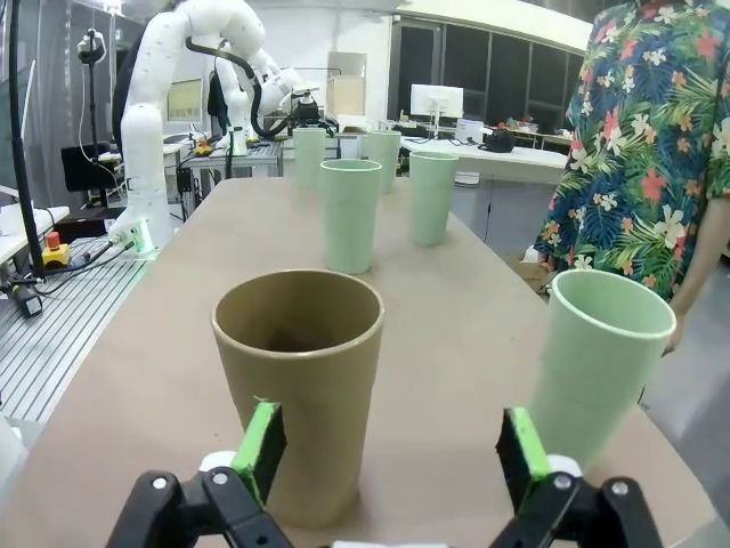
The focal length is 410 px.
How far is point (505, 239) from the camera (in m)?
3.471
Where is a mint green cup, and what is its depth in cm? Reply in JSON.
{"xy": [350, 182], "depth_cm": 53.7}
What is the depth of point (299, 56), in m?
5.430
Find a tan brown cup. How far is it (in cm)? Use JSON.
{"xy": [298, 331], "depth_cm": 25.3}
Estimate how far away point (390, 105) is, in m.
5.871
